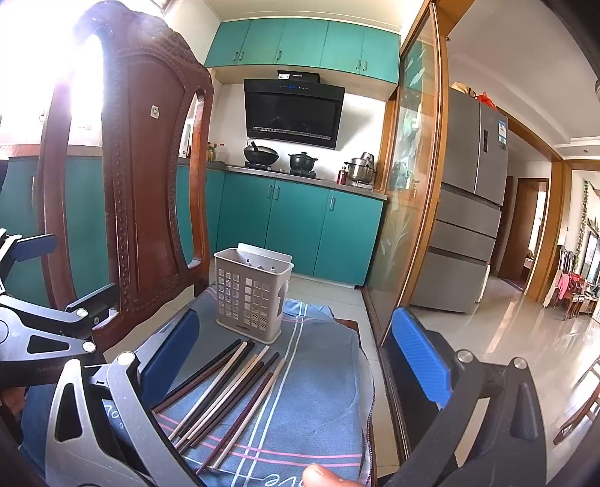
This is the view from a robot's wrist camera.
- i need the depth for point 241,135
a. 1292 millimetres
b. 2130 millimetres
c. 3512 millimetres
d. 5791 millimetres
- b
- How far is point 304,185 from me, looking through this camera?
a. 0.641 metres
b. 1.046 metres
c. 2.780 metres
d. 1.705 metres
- d
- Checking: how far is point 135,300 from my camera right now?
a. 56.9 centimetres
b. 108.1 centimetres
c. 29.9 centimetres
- c
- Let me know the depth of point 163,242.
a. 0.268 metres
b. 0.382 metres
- b
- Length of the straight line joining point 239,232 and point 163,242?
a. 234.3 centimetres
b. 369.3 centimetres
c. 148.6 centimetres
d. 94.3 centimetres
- c
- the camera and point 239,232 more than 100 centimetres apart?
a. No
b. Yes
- b
